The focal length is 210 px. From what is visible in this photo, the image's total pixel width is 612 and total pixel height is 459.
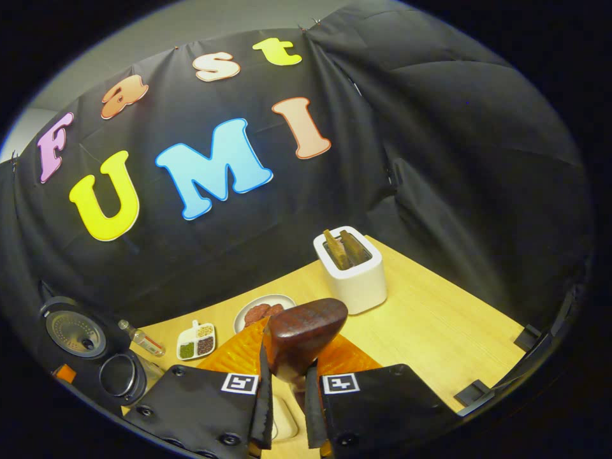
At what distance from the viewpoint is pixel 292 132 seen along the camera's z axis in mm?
723

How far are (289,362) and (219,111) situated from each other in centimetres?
82.0

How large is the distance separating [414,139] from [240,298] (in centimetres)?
100.7

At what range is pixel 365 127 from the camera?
811 mm

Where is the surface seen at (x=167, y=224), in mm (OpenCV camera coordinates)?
(-480, -24, 595)

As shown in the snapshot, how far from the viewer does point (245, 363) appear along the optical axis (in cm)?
7.7

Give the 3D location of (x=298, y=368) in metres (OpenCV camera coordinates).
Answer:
(-0.002, 0.076, 0.077)

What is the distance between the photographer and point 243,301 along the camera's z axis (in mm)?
646

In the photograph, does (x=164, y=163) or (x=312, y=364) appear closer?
(x=312, y=364)

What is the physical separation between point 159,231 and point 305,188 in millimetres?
580

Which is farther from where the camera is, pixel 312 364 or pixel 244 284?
pixel 244 284

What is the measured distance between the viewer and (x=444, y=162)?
641mm

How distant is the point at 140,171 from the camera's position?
50.6cm

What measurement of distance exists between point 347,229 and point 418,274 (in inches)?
10.14

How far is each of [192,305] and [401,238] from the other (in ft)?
3.249

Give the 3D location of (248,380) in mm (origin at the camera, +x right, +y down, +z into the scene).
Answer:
(-22, 70, 59)

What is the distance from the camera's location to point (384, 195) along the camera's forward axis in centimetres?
92.3

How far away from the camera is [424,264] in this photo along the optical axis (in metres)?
0.850

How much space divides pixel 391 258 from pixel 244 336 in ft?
1.969

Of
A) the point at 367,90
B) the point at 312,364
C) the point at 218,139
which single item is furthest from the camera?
the point at 367,90

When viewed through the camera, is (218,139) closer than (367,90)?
Yes

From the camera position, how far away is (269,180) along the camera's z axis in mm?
728

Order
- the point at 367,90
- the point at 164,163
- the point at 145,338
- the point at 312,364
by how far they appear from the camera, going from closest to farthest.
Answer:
the point at 312,364, the point at 145,338, the point at 164,163, the point at 367,90
